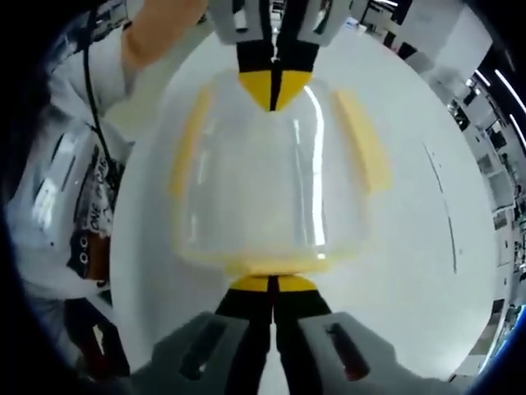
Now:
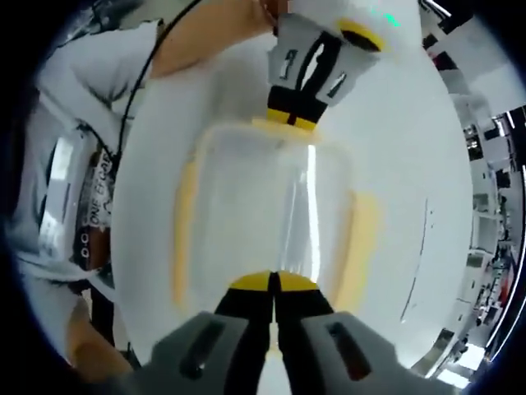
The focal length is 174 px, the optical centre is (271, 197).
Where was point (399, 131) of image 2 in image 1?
[376, 92]
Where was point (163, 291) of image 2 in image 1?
[157, 267]
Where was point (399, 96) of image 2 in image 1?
[367, 72]
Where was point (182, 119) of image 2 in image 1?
[185, 103]
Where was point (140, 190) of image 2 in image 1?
[143, 158]
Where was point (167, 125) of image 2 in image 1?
[171, 109]
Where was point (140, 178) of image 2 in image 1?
[144, 149]
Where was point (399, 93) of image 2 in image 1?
[367, 70]
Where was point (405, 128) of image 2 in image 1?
[382, 91]
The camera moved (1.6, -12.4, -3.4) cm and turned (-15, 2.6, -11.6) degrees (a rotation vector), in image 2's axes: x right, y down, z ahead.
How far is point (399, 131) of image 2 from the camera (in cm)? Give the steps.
In image 1: (376, 92)
Lens distortion: too large to triangulate
Depth ≈ 28.1 cm
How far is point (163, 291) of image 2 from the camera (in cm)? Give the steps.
In image 1: (157, 267)
Lens distortion: too large to triangulate
Depth ≈ 18.2 cm
